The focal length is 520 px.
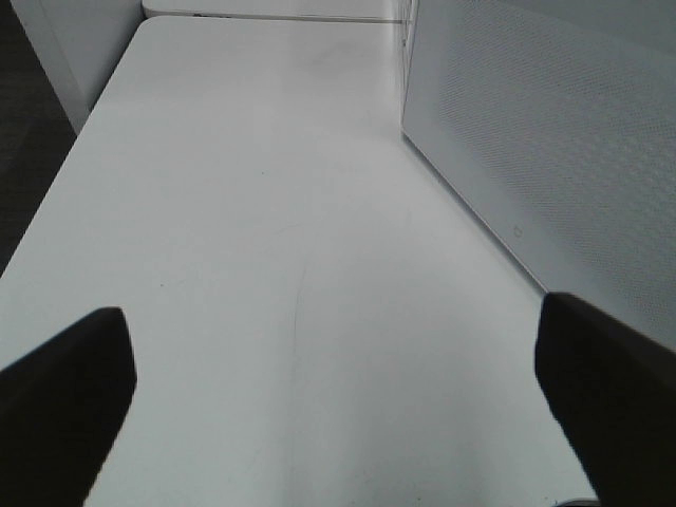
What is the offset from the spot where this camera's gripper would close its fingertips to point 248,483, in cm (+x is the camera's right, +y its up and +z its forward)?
(-5.6, -13.1, 21.8)

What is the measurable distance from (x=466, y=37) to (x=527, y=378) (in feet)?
0.852

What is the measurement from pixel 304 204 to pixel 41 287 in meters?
0.232

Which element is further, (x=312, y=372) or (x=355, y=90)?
(x=355, y=90)

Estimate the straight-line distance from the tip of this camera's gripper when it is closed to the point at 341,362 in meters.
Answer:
0.280

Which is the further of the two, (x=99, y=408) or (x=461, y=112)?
(x=461, y=112)

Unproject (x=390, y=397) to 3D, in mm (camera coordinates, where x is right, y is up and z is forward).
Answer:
(39, -120, 376)

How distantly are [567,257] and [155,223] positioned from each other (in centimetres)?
34.7

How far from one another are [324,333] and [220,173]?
0.206 meters

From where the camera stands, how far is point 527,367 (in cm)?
39.2

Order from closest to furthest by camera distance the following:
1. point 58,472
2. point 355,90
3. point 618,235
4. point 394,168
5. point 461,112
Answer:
point 58,472, point 618,235, point 461,112, point 394,168, point 355,90

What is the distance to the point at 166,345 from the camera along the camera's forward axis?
0.400 metres

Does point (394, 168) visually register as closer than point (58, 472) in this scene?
No

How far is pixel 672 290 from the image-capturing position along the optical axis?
0.307 meters

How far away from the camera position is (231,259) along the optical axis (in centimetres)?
45.2

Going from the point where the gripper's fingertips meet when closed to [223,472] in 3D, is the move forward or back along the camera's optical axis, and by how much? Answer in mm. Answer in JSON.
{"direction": "forward", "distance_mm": 222}

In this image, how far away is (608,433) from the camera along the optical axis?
0.316 feet

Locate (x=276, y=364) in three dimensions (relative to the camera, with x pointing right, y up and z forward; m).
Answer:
(-0.045, -0.101, 0.391)

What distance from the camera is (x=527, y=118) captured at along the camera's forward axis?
14.50 inches

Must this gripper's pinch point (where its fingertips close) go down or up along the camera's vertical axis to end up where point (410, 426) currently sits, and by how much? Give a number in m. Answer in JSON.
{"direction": "down", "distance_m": 0.104}

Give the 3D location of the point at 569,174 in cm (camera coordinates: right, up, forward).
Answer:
(15.6, 3.7, 35.0)

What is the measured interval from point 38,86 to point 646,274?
195.2cm

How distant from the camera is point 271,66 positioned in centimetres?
63.8

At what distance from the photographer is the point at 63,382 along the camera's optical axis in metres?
0.094

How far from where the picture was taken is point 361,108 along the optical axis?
58.7 cm

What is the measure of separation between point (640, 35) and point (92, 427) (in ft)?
0.986

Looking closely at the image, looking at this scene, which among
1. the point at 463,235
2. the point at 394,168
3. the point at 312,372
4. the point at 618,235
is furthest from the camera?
the point at 394,168
